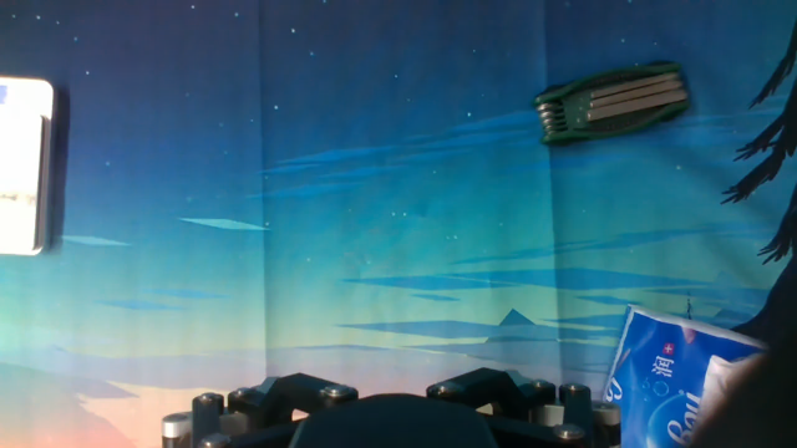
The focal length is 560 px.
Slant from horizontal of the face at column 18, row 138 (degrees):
2
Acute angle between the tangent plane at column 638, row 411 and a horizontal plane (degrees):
31
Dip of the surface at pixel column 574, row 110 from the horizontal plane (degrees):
7
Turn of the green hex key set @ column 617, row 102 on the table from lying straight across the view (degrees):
12
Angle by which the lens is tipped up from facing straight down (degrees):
0
